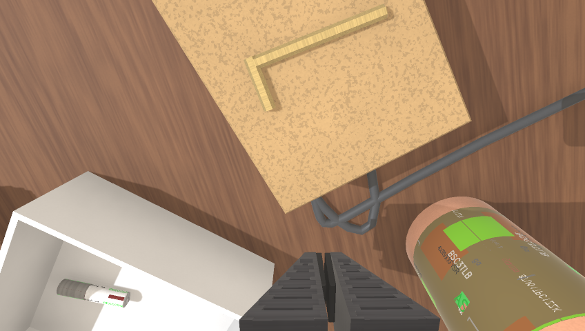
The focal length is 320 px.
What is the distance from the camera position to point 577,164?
0.193 meters

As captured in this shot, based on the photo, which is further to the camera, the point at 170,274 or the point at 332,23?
the point at 170,274

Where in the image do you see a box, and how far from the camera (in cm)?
(322,87), 12.3 cm

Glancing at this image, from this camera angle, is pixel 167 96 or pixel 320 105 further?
pixel 167 96

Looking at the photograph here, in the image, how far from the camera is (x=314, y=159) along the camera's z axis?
0.132 meters

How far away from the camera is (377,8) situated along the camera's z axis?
11.1 cm

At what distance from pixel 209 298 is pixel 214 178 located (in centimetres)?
7.0

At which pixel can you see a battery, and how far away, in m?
[93,293], 0.213 m

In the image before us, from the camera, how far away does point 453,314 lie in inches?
5.78

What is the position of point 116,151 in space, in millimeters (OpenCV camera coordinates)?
(-107, -9, 195)

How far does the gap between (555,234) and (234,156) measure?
0.695ft

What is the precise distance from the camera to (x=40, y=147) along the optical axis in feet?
0.639

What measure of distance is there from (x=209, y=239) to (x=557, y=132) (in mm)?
218

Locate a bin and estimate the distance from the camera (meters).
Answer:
[130,246], 0.165 meters

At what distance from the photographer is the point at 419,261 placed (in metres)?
0.188

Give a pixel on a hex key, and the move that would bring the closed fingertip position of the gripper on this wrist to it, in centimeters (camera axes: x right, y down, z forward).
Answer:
(305, 45), offset (-0.7, -8.3, -1.2)

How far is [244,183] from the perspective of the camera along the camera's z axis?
0.657 feet

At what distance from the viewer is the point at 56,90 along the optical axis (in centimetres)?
18.4

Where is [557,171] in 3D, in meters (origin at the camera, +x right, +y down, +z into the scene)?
(0.161, 0.004, 0.195)

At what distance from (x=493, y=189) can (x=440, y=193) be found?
1.28 inches

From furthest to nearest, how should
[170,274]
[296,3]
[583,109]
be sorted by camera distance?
[583,109], [170,274], [296,3]
